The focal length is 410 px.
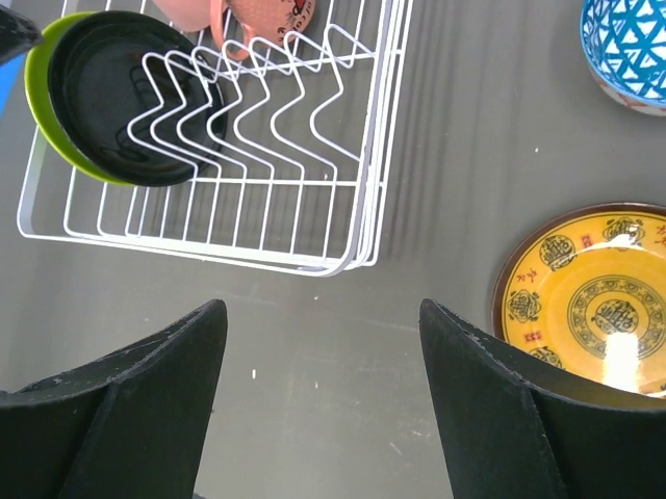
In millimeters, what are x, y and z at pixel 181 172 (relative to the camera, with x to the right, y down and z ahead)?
(-144, -77, 385)

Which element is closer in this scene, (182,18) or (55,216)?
(182,18)

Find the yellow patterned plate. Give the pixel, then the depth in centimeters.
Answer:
(589, 301), 26.6 centimeters

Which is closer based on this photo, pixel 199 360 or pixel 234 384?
pixel 199 360

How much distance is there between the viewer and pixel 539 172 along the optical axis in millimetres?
293

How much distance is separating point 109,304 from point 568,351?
44.2 cm

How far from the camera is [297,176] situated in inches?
14.64

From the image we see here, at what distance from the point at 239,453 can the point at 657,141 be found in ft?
1.310

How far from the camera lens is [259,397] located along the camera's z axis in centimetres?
35.8

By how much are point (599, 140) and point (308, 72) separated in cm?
25.0

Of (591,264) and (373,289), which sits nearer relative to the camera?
(591,264)

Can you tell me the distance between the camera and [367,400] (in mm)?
319

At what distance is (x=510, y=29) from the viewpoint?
315mm

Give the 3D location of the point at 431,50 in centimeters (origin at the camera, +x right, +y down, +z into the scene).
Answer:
(8.2, -16.9, 33.9)

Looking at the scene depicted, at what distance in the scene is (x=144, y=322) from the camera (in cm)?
42.3

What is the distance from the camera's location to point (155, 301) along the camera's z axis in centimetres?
42.1

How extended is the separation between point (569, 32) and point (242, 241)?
315 mm

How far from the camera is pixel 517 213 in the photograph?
29.5 centimetres
